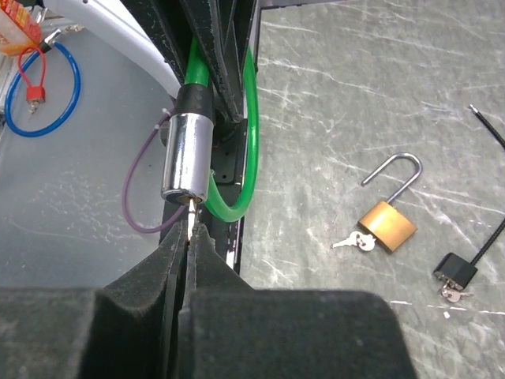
Q1. If the cylinder near [191, 125] and the brass padlock were packed in a box in reverse order from how the photo shows them, which side would the cylinder near [191, 125] be on, right or left?
A1. Right

Q2. If the arm is centered on the brass padlock and needs to be centered on the cylinder near [191, 125], does it move right or left in the camera view?
A2. Left

Q3. Which would a tape measure from the camera show a bigger reading for, the brass padlock or the cylinder near [191, 125]?
A3. The brass padlock

Q4. A time-of-flight sensor at the camera times light round trips. Which gives the shorter round trip: the cylinder near [191, 125] or the thin key near [351, 241]?
A4. The cylinder

